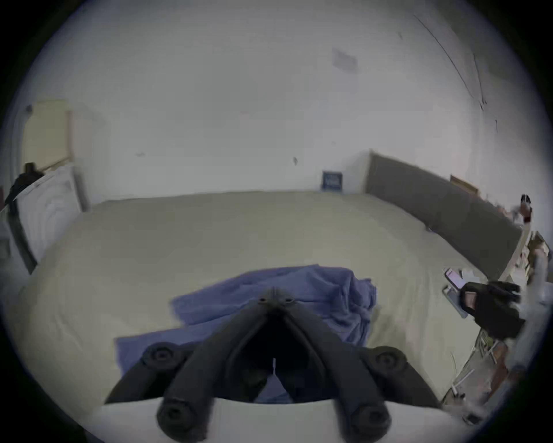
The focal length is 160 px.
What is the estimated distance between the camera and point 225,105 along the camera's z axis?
0.731 meters

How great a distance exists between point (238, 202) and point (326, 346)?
805mm

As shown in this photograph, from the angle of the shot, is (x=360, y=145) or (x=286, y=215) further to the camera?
(x=360, y=145)

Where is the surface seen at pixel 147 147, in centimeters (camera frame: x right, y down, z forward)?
(-76.2, -44.3, 70.1)

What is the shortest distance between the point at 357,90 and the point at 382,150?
54.0 cm

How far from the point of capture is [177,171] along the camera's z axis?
82.6 cm

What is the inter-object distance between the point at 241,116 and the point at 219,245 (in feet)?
2.401

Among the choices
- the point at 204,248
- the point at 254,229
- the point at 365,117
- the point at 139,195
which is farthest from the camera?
the point at 365,117

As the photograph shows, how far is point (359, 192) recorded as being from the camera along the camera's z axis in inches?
48.15

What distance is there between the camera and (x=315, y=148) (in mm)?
977

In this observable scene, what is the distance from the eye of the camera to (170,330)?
0.222 meters

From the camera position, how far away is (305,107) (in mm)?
836

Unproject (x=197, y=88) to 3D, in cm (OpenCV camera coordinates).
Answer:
(-44.1, -74.0, 63.7)

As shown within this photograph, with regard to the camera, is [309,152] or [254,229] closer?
[254,229]

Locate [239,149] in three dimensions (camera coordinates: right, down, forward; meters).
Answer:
(-0.217, -0.419, 0.873)

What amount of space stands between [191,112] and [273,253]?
87.2 cm

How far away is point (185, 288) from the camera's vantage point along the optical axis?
31.9cm

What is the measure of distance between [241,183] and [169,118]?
1.986ft

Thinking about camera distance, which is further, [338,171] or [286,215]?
[338,171]

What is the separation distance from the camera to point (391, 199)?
0.890 m

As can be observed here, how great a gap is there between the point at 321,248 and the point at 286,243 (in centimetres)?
11.4

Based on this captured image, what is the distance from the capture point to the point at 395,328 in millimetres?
246

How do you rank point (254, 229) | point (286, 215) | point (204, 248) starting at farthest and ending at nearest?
point (286, 215)
point (254, 229)
point (204, 248)
